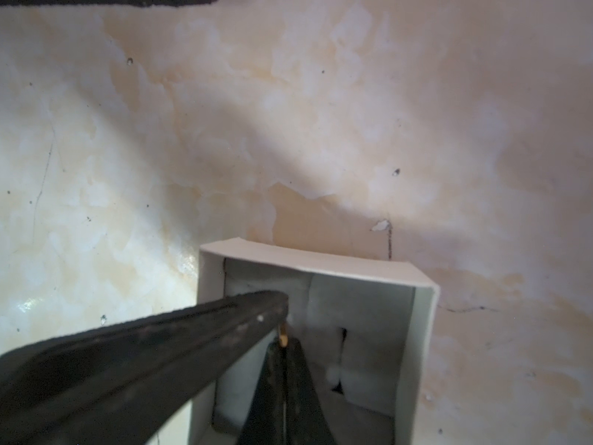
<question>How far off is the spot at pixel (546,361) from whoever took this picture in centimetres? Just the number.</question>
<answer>10</answer>
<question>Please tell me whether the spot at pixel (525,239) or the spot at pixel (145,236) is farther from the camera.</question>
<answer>spot at pixel (145,236)</answer>
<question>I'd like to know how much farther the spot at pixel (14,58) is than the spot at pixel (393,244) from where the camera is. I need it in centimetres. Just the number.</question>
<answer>3</answer>
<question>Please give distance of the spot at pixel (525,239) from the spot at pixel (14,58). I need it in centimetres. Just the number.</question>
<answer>27</answer>
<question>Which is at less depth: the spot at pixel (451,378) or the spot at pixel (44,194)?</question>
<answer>spot at pixel (451,378)</answer>
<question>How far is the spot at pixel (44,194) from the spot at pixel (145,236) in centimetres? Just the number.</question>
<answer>7</answer>
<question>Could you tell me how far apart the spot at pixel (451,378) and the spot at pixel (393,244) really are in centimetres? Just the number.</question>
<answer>5</answer>
